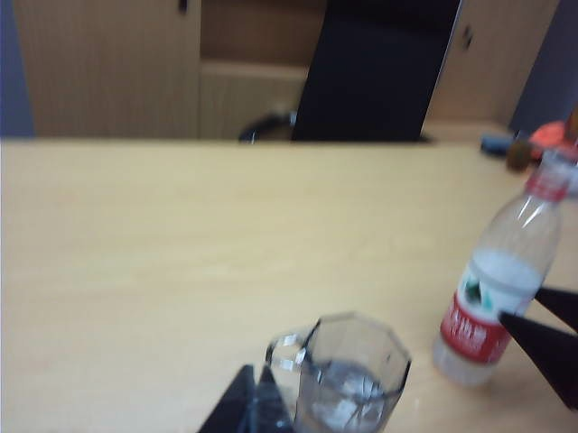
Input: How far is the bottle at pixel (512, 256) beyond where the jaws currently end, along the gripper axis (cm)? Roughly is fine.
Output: 24 centimetres
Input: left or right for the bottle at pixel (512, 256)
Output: right
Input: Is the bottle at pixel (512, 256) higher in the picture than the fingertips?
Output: yes
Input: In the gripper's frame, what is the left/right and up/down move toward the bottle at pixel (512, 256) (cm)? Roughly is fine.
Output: right 20 centimetres, down 12 centimetres
